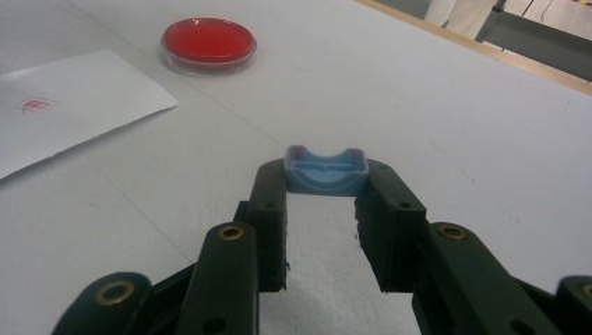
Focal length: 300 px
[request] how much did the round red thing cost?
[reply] i can't tell what it cost from a photo.
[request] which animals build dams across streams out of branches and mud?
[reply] beavers build dams out of branches and mud.
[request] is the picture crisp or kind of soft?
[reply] it's a bit soft and grainy, though the main things are still easy to make out.
[request] Does the spot at <326, 169> appear closer to the camera than point <207, 27> in this picture?
[reply] yes
[request] What's the length of the vector from point <173, 159> to the spot at <326, 169>? Answer in a sentence.
[reply] The segment joining point <173, 159> and the spot at <326, 169> has a length of 128 mm.
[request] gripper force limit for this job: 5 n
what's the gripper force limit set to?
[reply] 5 n
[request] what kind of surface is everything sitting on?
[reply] it's a plain white or pale grey tabletop.
